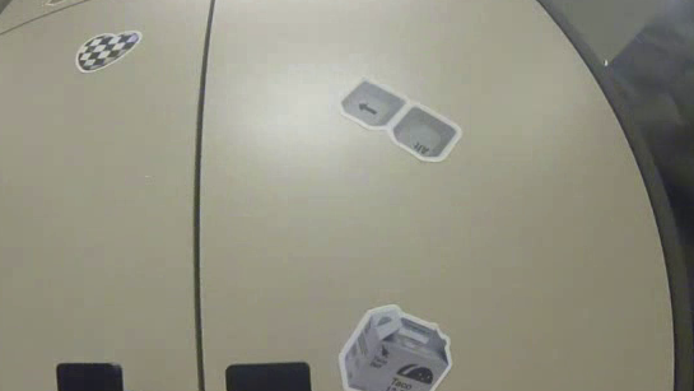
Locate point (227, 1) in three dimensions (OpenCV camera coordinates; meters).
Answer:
(-0.077, -0.168, 0.259)

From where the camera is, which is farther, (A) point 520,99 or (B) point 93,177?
(A) point 520,99

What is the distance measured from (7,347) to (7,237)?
0.233 feet

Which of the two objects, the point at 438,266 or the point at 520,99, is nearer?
the point at 438,266

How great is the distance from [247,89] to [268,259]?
0.364 feet

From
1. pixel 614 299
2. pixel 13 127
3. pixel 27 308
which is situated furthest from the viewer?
pixel 13 127

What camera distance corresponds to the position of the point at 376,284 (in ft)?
0.560

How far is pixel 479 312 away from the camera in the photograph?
168mm

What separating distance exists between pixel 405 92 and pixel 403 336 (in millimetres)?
146

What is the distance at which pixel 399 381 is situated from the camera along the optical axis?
5.99 inches

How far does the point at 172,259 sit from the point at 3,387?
0.419ft

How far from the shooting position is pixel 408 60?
0.766 ft

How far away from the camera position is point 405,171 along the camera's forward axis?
7.76 inches

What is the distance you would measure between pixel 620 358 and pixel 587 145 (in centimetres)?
13.7

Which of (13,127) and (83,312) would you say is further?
(13,127)

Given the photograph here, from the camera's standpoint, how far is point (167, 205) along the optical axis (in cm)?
18.1

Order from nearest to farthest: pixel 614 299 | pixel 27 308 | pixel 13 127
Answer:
pixel 27 308, pixel 614 299, pixel 13 127

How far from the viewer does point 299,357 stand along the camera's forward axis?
6.06 inches

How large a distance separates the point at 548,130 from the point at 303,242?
6.33 inches

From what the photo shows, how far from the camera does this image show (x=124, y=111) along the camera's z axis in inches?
8.20

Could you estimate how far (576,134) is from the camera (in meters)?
0.220

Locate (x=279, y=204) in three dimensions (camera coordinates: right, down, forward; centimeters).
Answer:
(-3.1, 0.4, 18.5)

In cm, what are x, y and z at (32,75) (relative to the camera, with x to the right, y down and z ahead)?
(-22.2, -12.6, 22.8)
